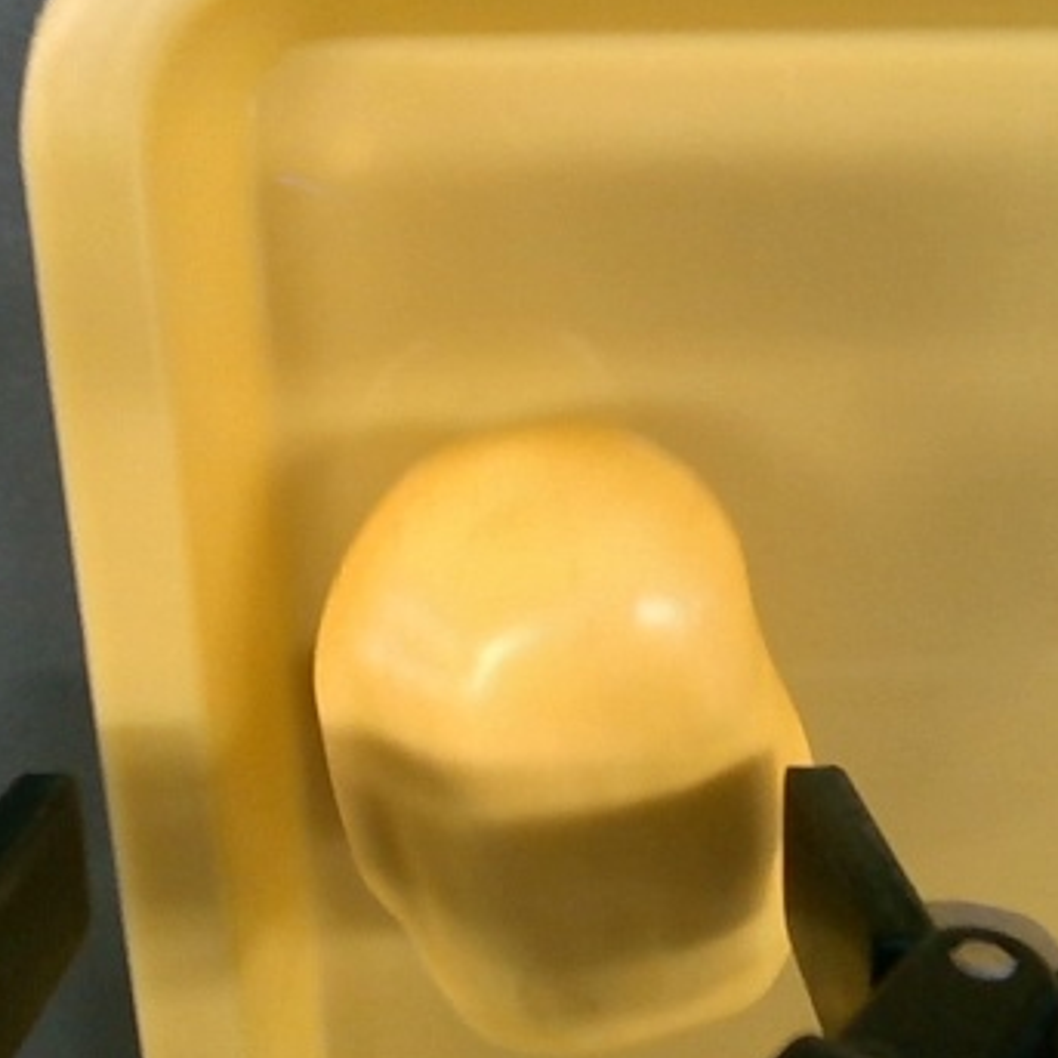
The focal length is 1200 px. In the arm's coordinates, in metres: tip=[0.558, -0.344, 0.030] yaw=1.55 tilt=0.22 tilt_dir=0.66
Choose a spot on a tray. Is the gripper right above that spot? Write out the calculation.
Tray: at (1007, 195)
Spot straight below the gripper: (437, 847)
Offset right in the picture ≈ 0.095 m
Offset up in the picture ≈ 0.082 m
Picture right, in the arm's axes = (cos(yaw), sin(yaw)) = (cos(1.55), sin(1.55)) = (0.021, 1.000)
Picture up, in the arm's axes = (-sin(yaw), cos(yaw)) = (-1.000, 0.021)
Move = offset right × picture right + offset up × picture up = 0.095 × (0.021, 1.000) + 0.082 × (-1.000, 0.021) = (-0.080, 0.097) m
Target = tip + move = (0.558, -0.344) + (-0.080, 0.097) = (0.478, -0.247) m
Length of the move = √((-0.080)² + 0.097²) = 0.126 m
Lined up (within 0.02 m)? 0.126 ≥ 0.02, so no
